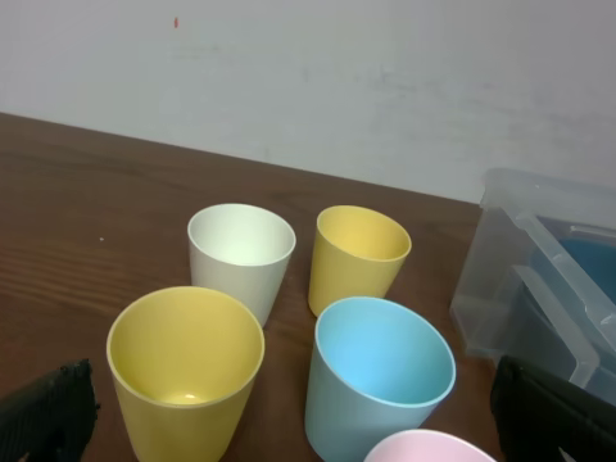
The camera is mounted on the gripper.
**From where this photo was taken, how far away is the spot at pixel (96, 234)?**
15.5 in.

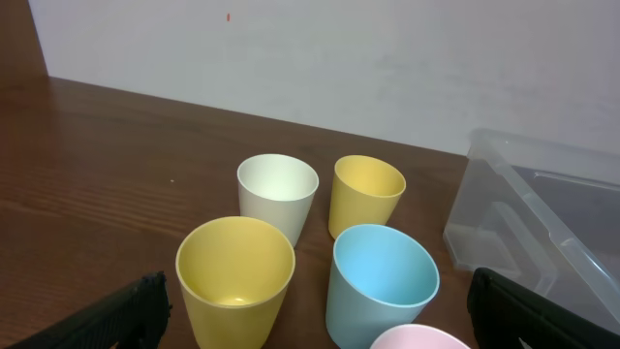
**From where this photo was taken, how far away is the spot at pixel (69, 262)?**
10.8 in.

